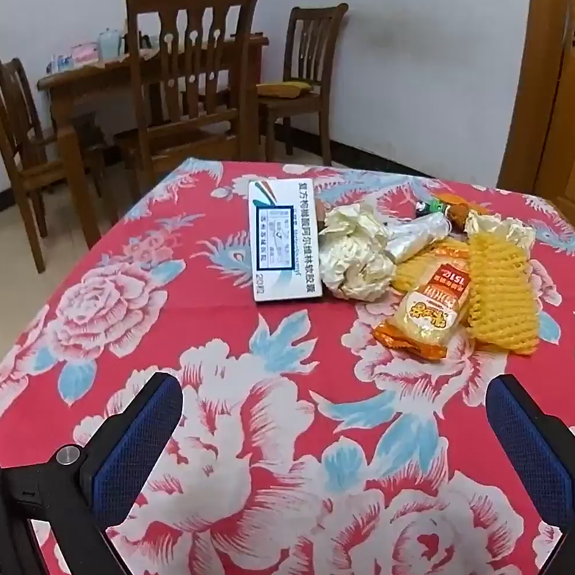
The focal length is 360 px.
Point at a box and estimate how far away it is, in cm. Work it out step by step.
Location: (281, 207)
Opposite edges: (279, 179), (288, 299)
Span in pixels = √((288 − 279)² + (299 − 179)²) = 120 px
True span ≈ 9.0 cm
Depth = focal length × true span / span in pixels = 360 × 9.0 / 120 = 27.0 cm
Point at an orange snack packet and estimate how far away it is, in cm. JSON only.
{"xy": [421, 326], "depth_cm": 23.2}
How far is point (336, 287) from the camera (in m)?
0.257
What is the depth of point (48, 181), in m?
0.979
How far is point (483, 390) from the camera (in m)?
0.215
